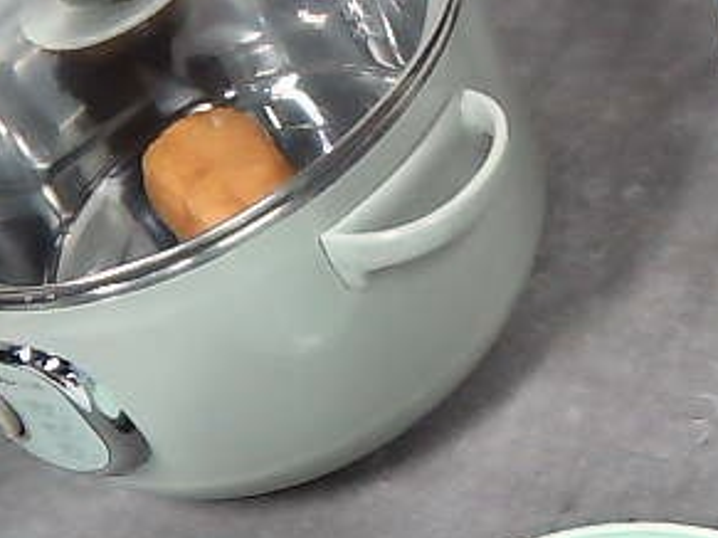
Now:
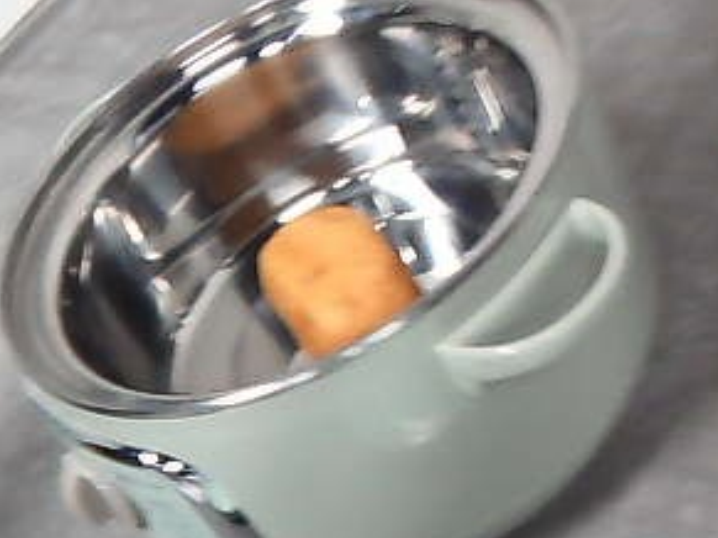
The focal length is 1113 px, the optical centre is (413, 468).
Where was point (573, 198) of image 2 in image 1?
[460, 88]
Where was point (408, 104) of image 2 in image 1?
[301, 16]
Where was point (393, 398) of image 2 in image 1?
[274, 285]
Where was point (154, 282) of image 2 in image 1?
[37, 190]
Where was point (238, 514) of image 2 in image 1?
[121, 418]
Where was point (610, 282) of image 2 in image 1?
[495, 166]
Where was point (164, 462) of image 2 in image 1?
[42, 360]
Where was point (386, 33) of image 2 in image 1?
out of view
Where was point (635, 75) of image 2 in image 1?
out of view
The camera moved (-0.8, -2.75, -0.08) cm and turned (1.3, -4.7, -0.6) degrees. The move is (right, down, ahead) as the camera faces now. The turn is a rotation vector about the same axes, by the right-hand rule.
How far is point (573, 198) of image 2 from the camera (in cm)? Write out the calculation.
Same point in image 1: (460, 88)
Lens distortion: small
Without the rotation = (460, 88) rotated by (-1.3, 4.7, 0.6) degrees = (555, 114)
Disparity in y = 114 - 198 = -84 px
Pixels from centre = 114 - 468 = -354 px
Depth = (focal length · move down - pixels from centre · move ahead) / disparity = (1113 · (-2.75) - (-354) · (-0.08)) / (-84) = (-3060.75 - 28.32) / (-84) = -3089.07 / (-84) = 36.8 cm
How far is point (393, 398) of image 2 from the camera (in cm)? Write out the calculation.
Same point in image 1: (274, 285)
Lens distortion: small
Without the rotation = (274, 285) rotated by (-1.3, 4.7, 0.6) degrees = (368, 311)
Disparity in y = 311 - 398 = -87 px
Pixels from centre = 311 - 468 = -157 px
Depth = (focal length · move down - pixels from centre · move ahead) / disparity = (1113 · (-2.75) - (-157) · (-0.08)) / (-87) = (-3060.75 - 12.56) / (-87) = -3073.31 / (-87) = 35.3 cm
